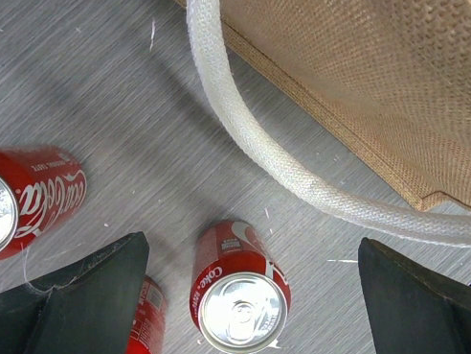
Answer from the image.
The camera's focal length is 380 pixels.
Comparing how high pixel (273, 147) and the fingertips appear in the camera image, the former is higher.
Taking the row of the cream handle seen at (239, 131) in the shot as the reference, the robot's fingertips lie below it.
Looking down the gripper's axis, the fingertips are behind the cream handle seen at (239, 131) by 5 cm.
